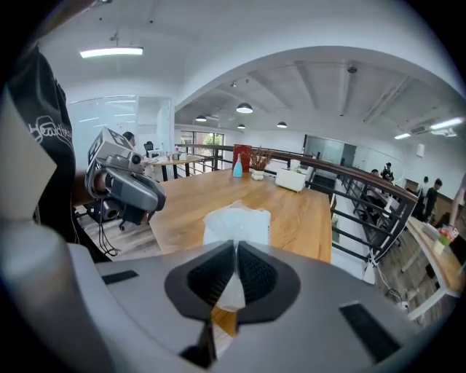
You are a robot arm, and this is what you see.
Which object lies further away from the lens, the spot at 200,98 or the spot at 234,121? The more distant is the spot at 234,121.
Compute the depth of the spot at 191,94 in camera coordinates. I'd say 1.96 m.
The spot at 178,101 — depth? Estimated at 2.44 m.
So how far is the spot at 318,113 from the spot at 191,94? Looks like 5.94 m.
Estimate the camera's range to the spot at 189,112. Depth: 4.74 m.
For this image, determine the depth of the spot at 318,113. 4.17 m, roughly.
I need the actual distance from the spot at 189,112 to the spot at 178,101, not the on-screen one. That's roughly 2.76 m.
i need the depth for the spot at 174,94 Close to 2.42 m.
